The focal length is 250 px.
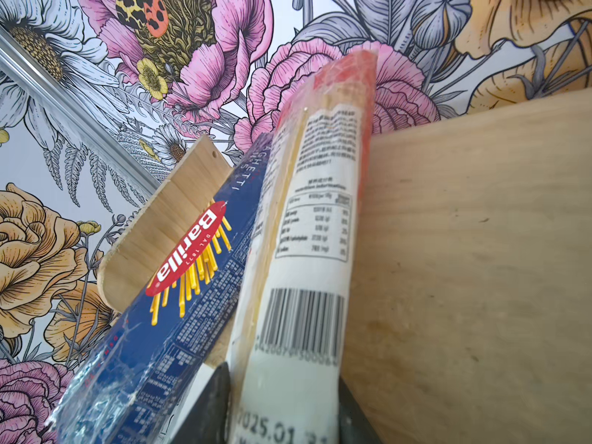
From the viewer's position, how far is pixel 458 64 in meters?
0.31

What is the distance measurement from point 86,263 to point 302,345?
0.67 meters

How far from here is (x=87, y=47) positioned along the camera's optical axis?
1.373ft

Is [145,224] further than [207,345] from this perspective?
Yes

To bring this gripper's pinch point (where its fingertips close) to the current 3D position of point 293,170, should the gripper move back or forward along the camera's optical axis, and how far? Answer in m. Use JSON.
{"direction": "forward", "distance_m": 0.020}

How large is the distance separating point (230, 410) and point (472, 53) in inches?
14.94

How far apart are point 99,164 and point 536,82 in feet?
2.57

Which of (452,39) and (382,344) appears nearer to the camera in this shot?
(382,344)

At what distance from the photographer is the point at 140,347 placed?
13.6 centimetres

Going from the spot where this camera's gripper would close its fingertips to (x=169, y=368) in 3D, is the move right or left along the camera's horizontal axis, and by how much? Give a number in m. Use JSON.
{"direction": "left", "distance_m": 0.066}

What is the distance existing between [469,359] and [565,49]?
0.33 m

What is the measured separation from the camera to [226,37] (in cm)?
35.2

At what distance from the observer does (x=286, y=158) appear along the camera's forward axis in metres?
0.12

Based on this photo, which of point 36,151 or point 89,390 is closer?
point 89,390

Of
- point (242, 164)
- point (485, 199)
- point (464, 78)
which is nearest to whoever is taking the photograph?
point (485, 199)

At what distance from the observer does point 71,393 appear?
0.14 m

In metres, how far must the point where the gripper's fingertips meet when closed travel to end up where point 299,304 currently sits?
0.04

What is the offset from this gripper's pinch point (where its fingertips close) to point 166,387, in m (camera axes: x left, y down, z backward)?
(0.067, 0.036, -0.045)

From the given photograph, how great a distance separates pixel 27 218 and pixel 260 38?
1.798ft

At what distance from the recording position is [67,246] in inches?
19.84

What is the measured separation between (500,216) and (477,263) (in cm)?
2.8

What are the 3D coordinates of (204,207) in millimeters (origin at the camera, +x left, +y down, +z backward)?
(111, -15, -290)

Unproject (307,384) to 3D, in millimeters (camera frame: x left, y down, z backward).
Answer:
(-3, 43, -69)

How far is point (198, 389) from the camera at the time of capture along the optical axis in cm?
14.9

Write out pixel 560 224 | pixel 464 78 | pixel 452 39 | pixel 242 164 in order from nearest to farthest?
pixel 560 224 → pixel 242 164 → pixel 452 39 → pixel 464 78

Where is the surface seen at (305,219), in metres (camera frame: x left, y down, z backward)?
(-0.003, 0.000, -0.091)

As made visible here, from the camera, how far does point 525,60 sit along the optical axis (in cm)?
29.0
